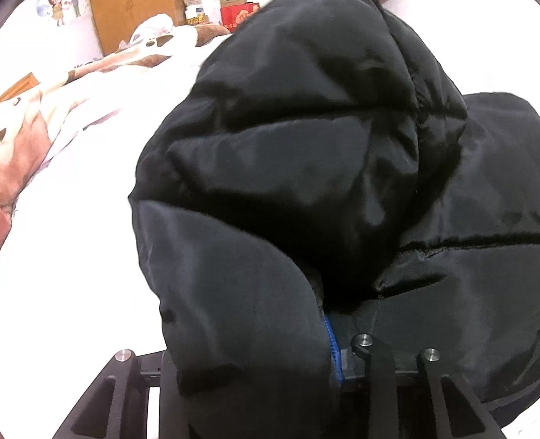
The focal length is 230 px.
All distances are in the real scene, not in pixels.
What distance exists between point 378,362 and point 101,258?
275 millimetres

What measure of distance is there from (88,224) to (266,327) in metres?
0.304

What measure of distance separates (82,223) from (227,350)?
0.314m

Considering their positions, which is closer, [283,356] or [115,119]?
[283,356]

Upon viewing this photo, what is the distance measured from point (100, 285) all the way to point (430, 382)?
0.275 meters

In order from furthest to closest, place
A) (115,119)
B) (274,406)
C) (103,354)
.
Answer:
(115,119) → (103,354) → (274,406)

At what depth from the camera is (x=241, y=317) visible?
0.193 feet

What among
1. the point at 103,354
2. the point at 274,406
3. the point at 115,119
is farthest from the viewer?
the point at 115,119

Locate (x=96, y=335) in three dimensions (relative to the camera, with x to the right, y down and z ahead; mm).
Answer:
(-173, 109, 162)

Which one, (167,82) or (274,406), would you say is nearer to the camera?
(274,406)

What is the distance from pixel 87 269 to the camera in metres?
0.207

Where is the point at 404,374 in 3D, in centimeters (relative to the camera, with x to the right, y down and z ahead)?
(4.4, 5.0, 5.4)

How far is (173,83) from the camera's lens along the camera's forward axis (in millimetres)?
434

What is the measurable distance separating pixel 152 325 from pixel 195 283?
0.152 metres

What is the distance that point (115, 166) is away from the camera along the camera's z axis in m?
0.298

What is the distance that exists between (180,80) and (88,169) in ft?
0.943

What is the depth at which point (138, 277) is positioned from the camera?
0.646ft

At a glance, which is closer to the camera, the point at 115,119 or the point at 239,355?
the point at 239,355

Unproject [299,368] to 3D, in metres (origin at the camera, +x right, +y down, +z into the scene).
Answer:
(0.008, 0.040, 0.053)

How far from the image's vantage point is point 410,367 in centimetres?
5.8

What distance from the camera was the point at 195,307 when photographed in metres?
0.060

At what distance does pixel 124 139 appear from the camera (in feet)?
1.140

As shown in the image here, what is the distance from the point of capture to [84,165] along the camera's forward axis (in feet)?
1.038
